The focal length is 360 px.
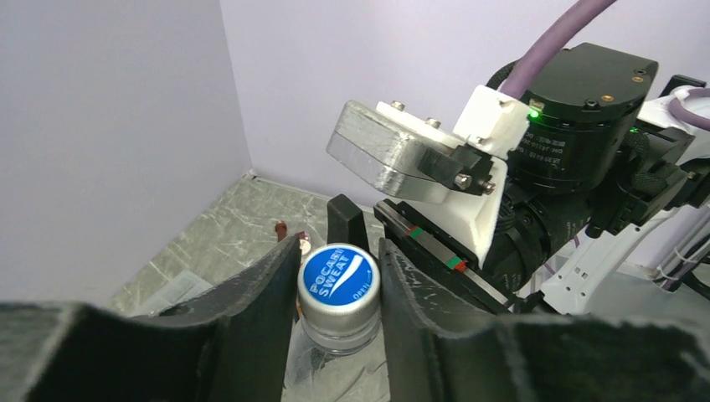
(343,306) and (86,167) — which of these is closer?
(343,306)

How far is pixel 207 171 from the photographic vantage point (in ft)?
2.827

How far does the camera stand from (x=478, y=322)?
66mm

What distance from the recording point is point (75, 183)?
0.580 meters

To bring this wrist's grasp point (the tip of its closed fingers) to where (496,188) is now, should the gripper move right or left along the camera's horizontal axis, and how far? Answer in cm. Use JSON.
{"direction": "right", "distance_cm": 6.2}

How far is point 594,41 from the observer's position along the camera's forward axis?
57.3 centimetres

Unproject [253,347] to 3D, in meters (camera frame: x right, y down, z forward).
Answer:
(-0.022, 0.032, 0.079)

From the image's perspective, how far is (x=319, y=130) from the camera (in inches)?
34.00

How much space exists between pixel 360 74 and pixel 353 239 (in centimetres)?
62.3

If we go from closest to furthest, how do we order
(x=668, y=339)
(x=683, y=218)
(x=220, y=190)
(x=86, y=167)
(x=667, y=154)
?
(x=668, y=339) < (x=667, y=154) < (x=86, y=167) < (x=683, y=218) < (x=220, y=190)

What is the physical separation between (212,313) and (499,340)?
0.058 meters

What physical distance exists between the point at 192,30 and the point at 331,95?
306 millimetres

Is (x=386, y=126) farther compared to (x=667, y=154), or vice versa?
(x=667, y=154)

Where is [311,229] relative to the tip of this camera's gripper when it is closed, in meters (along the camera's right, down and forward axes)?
(-0.092, 0.044, 0.690)

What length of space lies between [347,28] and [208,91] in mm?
339

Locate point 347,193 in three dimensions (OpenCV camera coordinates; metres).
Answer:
(-0.018, -0.025, 0.950)

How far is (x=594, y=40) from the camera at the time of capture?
57.2 cm

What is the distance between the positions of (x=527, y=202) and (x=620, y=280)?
0.722m

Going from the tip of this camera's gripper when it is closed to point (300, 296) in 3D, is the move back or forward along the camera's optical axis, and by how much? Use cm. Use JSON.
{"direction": "back", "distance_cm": 2.5}

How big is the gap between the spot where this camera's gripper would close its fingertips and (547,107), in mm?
110

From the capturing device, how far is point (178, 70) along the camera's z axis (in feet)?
2.337

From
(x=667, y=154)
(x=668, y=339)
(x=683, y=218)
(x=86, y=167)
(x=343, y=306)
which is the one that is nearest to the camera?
(x=668, y=339)

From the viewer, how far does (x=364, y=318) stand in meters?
0.123

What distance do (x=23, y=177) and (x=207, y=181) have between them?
1.240 feet

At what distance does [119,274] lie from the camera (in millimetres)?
699

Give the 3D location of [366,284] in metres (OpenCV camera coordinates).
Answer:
(0.004, 0.028, 0.124)

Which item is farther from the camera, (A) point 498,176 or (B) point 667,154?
(B) point 667,154
